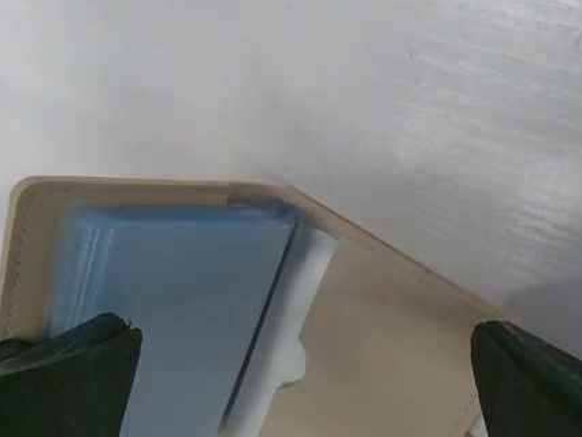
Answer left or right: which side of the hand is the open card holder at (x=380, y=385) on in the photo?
right
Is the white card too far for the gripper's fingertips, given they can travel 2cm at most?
yes
